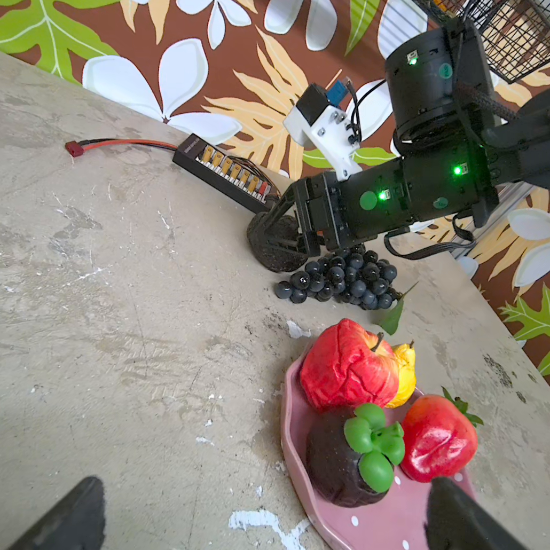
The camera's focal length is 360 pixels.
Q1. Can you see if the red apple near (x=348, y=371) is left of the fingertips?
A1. Nope.

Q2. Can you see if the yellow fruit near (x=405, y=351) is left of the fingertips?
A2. Nope.

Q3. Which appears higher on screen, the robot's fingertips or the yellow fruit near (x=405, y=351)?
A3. In the image, the yellow fruit near (x=405, y=351) appears higher than the robot's fingertips.

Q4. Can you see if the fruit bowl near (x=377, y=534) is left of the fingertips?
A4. Nope.

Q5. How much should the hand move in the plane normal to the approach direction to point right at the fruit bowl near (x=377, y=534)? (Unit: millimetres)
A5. You'd move 80 millimetres right and 170 millimetres down.

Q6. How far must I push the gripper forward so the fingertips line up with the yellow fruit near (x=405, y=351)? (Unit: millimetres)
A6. About 198 millimetres along the axis.

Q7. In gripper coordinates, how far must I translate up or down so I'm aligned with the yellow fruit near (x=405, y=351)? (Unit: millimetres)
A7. Move 95 millimetres down.

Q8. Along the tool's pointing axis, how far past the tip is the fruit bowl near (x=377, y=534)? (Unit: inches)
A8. Around 3.7 inches to go.

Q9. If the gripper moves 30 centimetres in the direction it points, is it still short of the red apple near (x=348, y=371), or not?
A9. Nope.

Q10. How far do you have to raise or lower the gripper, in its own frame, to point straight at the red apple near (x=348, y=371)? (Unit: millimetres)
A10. You'd move 78 millimetres down.

